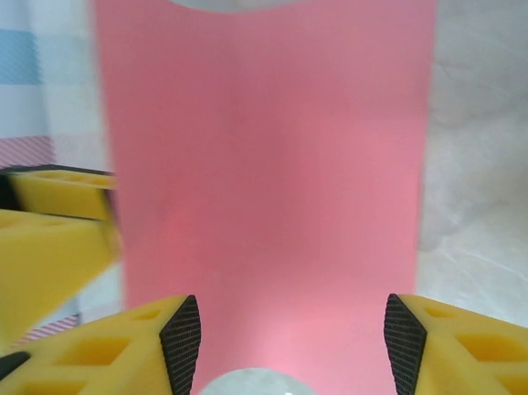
Input: By how much should the gripper move forward to bring its tips level with the paper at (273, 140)?
Output: 99 millimetres
Input: How far left/right must the TCP travel to sit in line with the paper?
Output: Left: 8 millimetres
Input: Determine the vertical component, in the gripper camera image, of the paper's offset from the gripper's pointing line.
Output: Up: 11 millimetres
